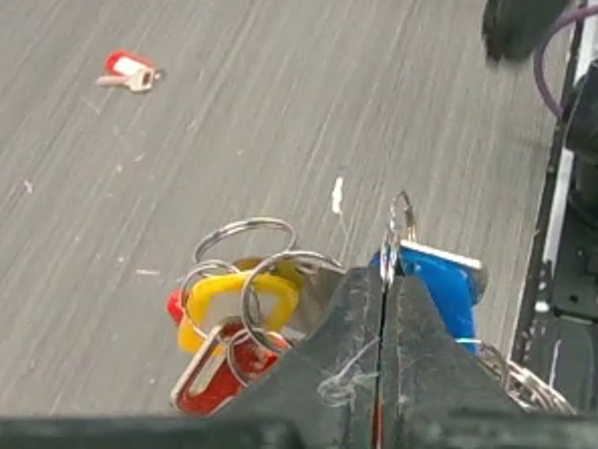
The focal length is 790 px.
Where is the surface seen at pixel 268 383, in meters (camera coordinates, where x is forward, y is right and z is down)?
(0.092, -0.003, 0.018)

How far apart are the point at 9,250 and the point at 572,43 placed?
48.8cm

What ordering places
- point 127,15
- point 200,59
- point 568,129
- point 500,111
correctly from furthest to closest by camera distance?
point 127,15, point 200,59, point 500,111, point 568,129

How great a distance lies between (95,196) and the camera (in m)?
0.636

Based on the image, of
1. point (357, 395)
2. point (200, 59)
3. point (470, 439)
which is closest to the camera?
point (470, 439)

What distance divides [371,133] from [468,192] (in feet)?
0.316

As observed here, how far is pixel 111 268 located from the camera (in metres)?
0.596

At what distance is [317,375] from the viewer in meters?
0.094

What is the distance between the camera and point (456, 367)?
0.095 metres

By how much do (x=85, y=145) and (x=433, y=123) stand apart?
285 mm

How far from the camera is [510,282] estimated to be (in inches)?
21.38

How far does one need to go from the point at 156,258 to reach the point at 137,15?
27.6 centimetres

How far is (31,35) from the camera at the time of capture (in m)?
0.754

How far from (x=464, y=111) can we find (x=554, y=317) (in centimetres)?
19.6

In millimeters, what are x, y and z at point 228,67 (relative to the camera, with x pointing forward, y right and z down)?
(698, -60, -138)

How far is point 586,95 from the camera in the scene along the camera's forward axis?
452 mm

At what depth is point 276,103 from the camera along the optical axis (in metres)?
0.666

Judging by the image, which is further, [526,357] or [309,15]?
[309,15]

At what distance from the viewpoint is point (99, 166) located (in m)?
0.653

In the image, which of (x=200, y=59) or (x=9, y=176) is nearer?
(x=9, y=176)

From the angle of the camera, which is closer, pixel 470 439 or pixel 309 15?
pixel 470 439

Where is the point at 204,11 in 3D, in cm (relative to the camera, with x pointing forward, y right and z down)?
(74.4, -8.7, -20.0)

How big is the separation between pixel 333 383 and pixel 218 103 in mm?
601
